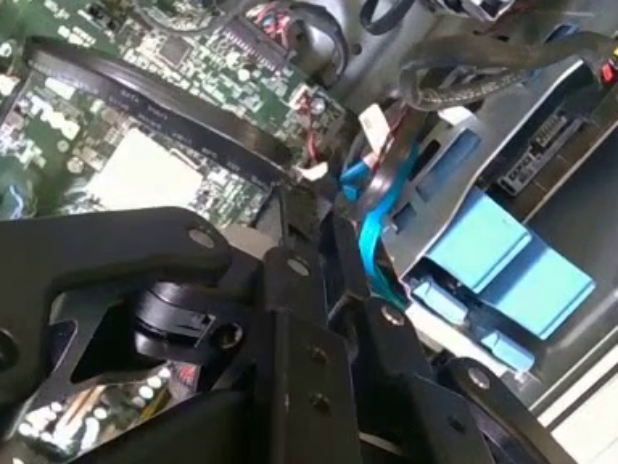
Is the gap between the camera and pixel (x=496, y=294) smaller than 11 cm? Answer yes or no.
no
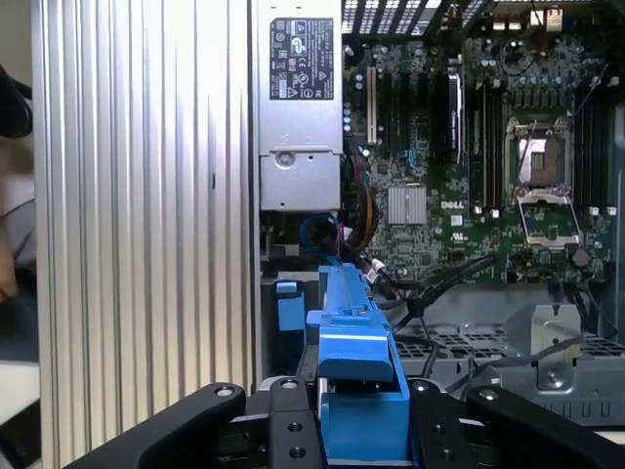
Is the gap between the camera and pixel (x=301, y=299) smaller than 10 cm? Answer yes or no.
no
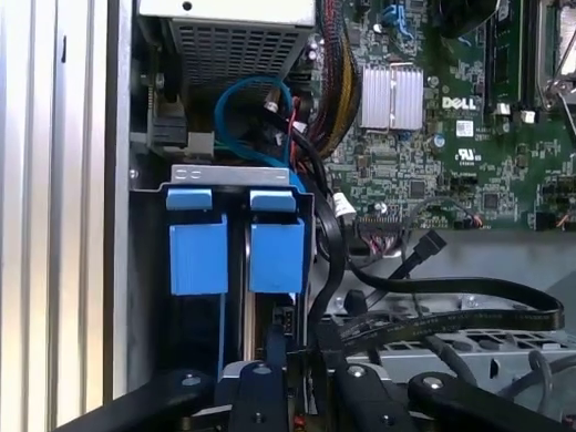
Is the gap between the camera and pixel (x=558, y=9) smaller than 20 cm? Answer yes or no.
no
